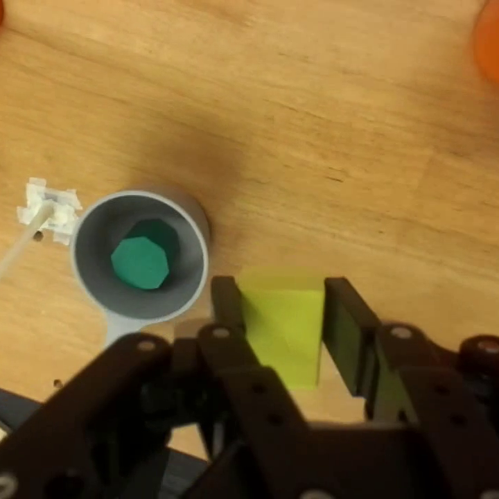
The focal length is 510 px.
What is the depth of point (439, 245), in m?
0.332
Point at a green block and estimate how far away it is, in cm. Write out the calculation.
Location: (143, 255)
Edges: (126, 283), (168, 225)
Size in the image = √((168 − 126)² + (283 − 225)²) = 72 px
Actual size ≈ 4.8 cm
Depth = focal length × actual size / size in the image = 510 × 4.8 / 72 = 34.0 cm
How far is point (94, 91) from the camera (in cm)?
33.2
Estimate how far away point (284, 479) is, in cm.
7.2
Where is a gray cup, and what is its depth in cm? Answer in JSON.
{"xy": [134, 307], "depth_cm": 32.8}
